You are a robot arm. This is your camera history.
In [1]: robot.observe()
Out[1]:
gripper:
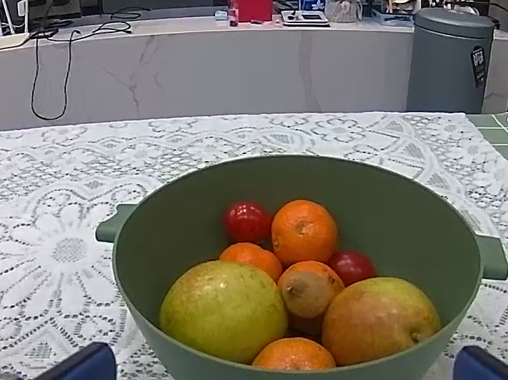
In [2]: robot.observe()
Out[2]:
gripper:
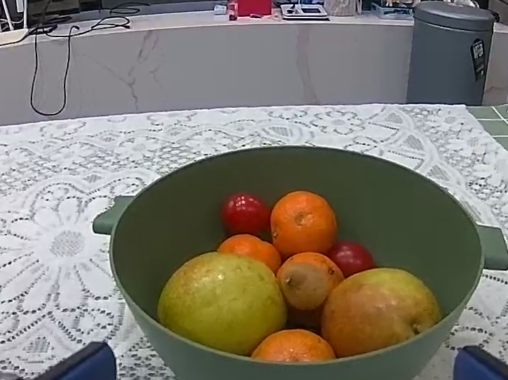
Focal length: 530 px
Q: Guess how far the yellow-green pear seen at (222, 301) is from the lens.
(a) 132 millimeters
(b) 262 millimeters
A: b
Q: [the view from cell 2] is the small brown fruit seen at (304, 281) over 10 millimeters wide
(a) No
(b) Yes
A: b
